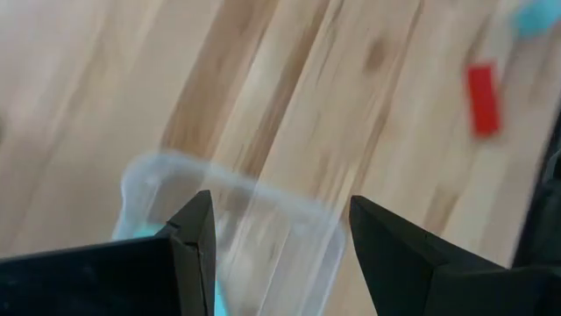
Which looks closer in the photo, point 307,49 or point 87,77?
point 87,77

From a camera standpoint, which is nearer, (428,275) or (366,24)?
(428,275)

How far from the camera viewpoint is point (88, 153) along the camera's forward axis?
214 mm

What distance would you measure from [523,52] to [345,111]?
9.54 inches

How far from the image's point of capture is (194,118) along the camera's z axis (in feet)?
0.769

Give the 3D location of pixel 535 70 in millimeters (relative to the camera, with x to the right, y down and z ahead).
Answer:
(299, -106, 332)

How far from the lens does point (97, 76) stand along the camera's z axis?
216 mm

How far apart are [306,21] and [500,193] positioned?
28.7 cm

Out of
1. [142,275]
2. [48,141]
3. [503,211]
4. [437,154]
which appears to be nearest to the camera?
[142,275]

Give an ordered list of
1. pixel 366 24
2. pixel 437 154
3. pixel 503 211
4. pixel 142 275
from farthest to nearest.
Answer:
pixel 503 211, pixel 437 154, pixel 366 24, pixel 142 275

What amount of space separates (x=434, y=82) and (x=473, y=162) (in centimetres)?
10.0

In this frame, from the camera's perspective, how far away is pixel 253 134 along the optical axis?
0.812 feet

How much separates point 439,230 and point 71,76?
0.364m

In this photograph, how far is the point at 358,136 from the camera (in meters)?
0.274

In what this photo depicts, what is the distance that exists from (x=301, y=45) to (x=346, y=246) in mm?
193

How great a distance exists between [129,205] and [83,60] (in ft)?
0.380

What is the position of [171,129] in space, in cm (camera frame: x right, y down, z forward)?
(-9.0, -2.5, 23.0)

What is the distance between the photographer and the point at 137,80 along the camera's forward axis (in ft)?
0.731

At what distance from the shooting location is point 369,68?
276mm

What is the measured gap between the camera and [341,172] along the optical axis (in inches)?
10.61

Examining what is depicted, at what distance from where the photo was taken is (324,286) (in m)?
0.266

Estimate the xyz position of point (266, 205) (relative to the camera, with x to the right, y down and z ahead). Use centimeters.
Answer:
(-1.4, 4.0, 25.1)

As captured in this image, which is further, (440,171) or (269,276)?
(440,171)
